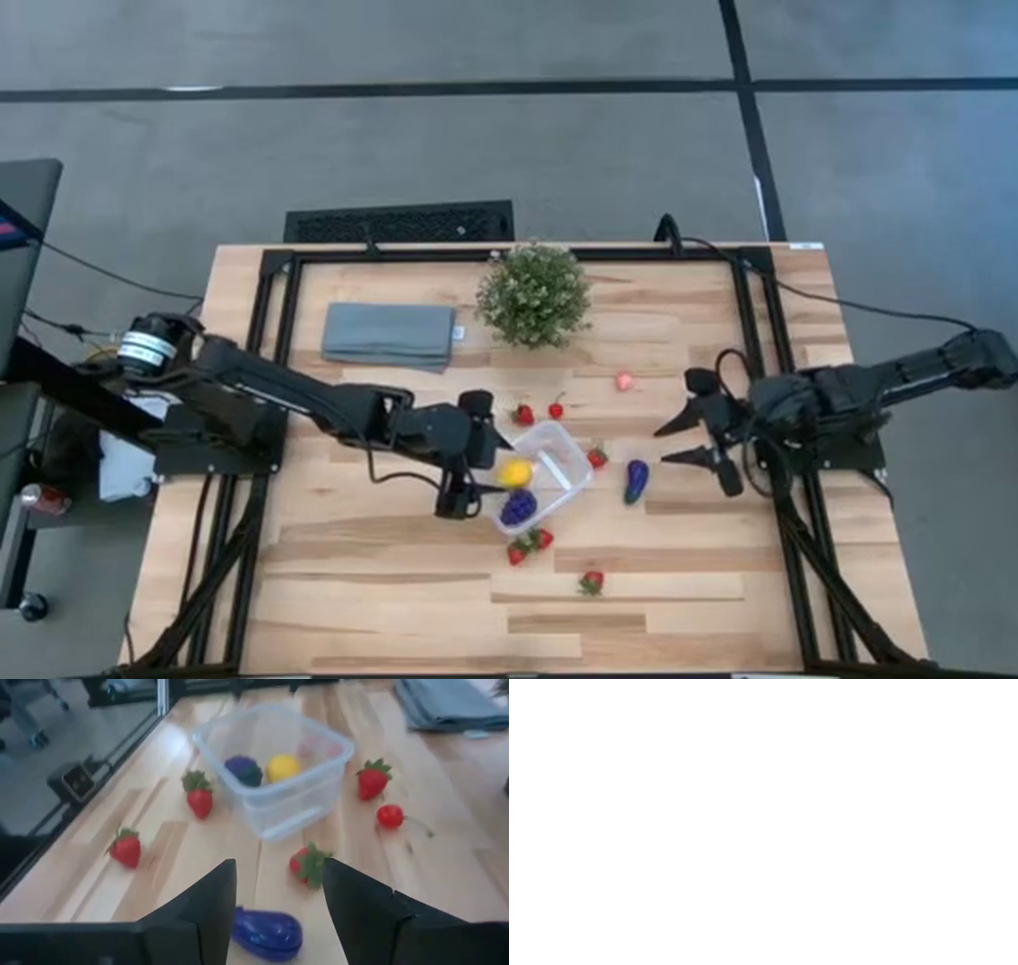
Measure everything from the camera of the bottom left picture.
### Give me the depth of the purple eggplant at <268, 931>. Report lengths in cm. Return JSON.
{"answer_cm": 17.9}

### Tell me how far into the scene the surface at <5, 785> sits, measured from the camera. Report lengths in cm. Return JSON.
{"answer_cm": 224.9}

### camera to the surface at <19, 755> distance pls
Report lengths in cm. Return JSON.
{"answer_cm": 270.9}

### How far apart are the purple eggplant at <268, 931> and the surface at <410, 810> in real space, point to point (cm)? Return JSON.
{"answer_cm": 21.3}

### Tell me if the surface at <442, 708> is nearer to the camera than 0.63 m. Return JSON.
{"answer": true}

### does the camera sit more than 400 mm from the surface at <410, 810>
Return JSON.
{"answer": false}

